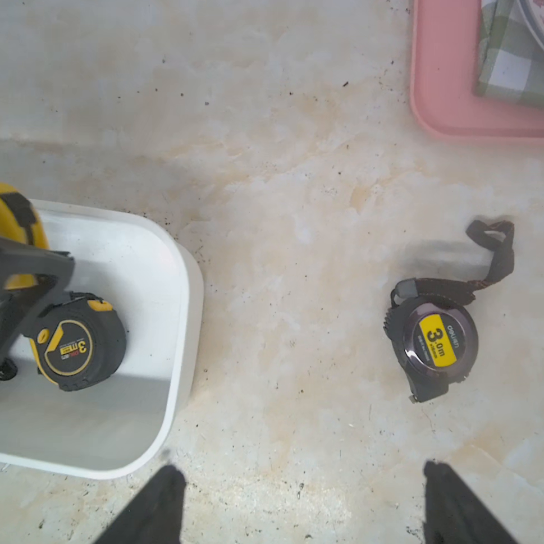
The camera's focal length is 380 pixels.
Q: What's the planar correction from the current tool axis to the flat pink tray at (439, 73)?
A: It's 4.0 in to the right and 3.0 in up in the gripper's frame.
